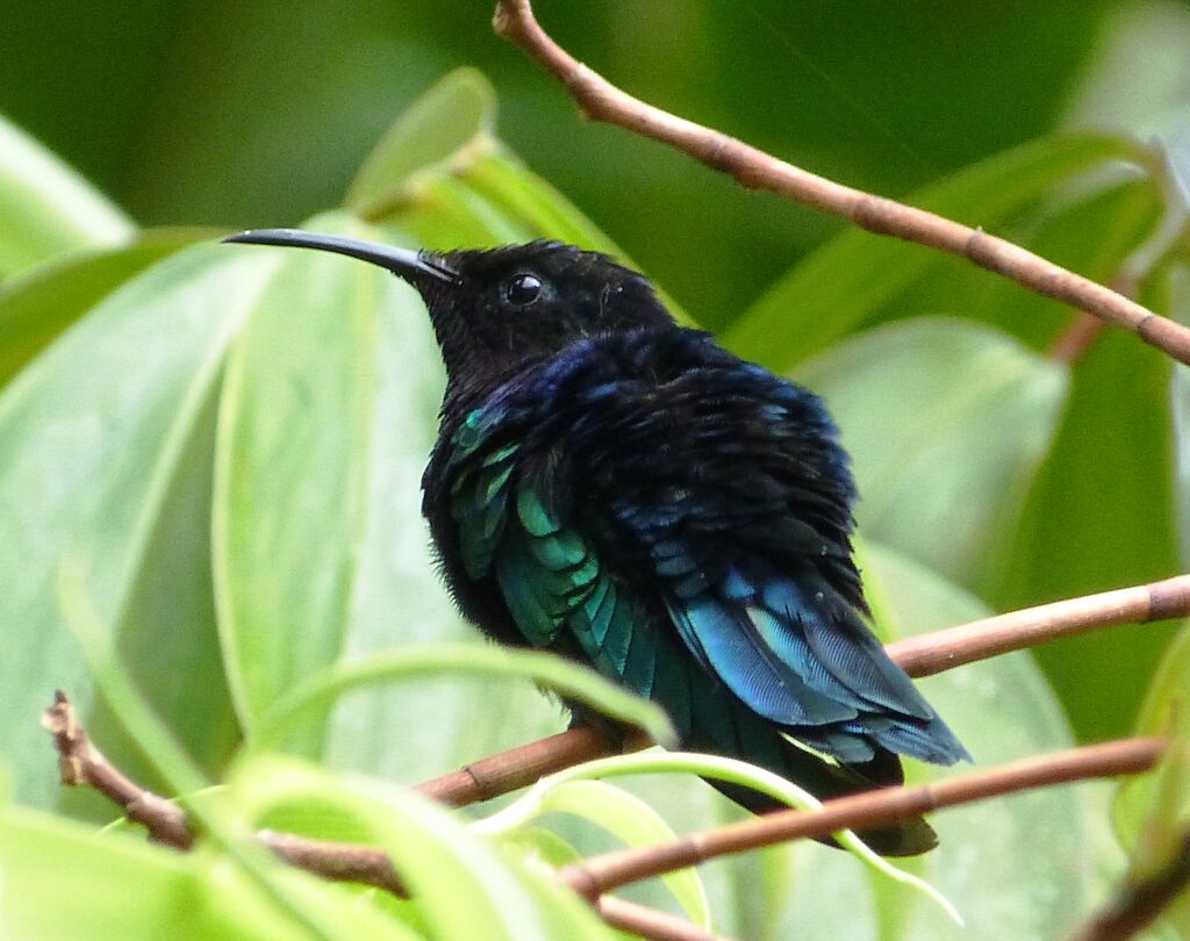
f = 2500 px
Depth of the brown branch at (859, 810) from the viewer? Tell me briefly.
Roughly 0.254 meters from the viewpoint.
